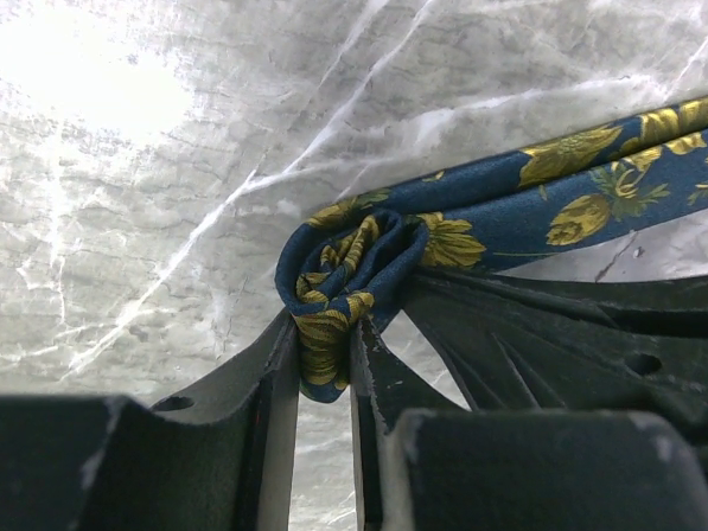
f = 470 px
Along the viewing direction, how far away is the spot at (26,59)?
(A) 0.061 metres
(B) 0.030 metres
(C) 0.125 metres
C
What's the camera depth reading for the spot at (186,172)?
(A) 0.073 metres
(B) 0.314 metres
(C) 0.653 metres
(D) 0.151 metres
D
Looking at this photo, what's the depth of the spot at (51,317)?
(A) 0.170 metres
(B) 0.310 metres
(C) 0.093 metres
(D) 0.051 metres
A
If you measured straight from the spot at (464,306) to the spot at (186,172) with a ruler, what would you get?
(A) 0.152 metres
(B) 0.101 metres
B
Roughly how far is the spot at (51,317) from the spot at (90,298) in the actual scene?
0.017 metres
Please report the distance between the lens and the spot at (612,0).
(A) 0.255 metres
(B) 0.148 metres
B
please estimate depth for the spot at (464,306)
(A) 0.025 metres
(B) 0.045 metres
(C) 0.153 metres
(D) 0.083 metres
C
The spot at (517,229) and the spot at (612,0): distance?
(A) 0.026 metres
(B) 0.015 metres
(C) 0.079 metres
(D) 0.045 metres
C
